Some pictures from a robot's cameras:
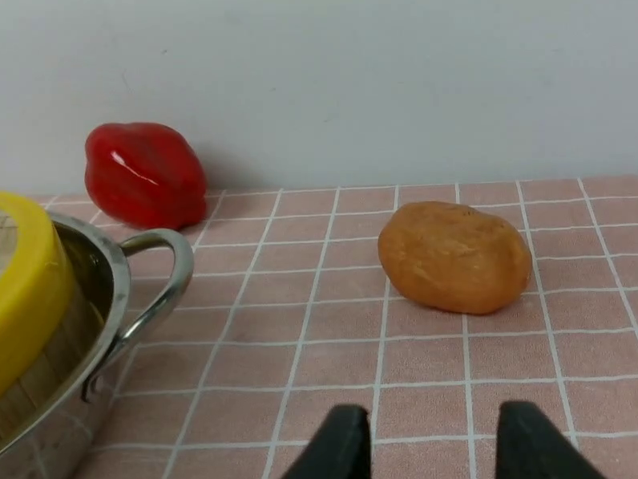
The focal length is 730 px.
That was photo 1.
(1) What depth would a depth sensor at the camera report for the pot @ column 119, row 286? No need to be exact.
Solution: Depth: 36 centimeters.
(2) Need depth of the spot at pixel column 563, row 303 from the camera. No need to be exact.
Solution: 41 centimeters or so.
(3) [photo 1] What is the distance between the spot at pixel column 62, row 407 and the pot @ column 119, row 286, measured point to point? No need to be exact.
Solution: 7 centimeters
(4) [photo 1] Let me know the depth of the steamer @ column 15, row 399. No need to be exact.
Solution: Roughly 30 centimeters from the viewpoint.
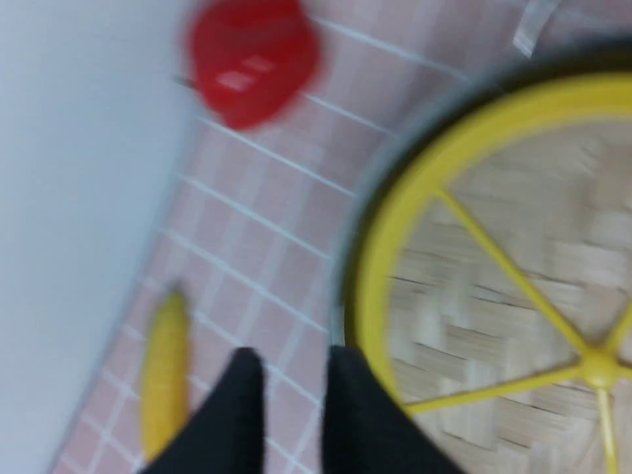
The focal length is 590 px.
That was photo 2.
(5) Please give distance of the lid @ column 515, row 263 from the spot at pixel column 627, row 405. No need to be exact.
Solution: The distance is about 8 centimeters.
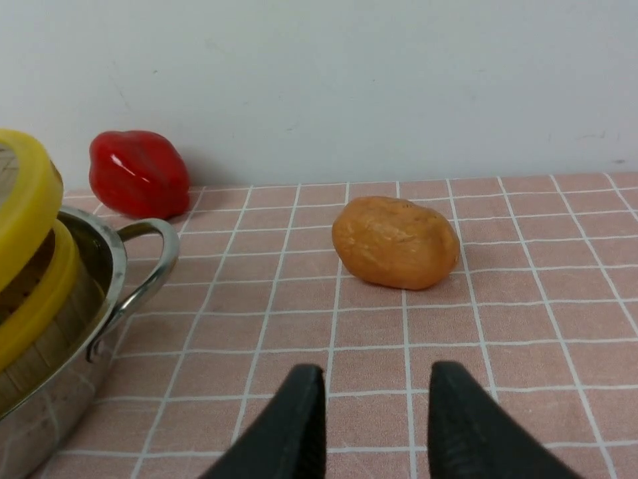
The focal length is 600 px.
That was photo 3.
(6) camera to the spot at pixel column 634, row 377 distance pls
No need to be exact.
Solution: 33 centimeters.
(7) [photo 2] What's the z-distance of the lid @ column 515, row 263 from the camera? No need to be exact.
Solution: Looks like 31 centimeters.
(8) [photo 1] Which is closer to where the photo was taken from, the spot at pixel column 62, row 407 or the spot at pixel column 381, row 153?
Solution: The nearer one is the spot at pixel column 62, row 407.
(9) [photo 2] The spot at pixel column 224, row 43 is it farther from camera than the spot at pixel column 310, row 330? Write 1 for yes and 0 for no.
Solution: 0
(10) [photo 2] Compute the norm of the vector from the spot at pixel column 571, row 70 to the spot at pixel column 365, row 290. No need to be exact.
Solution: Straight line: 15 centimeters.
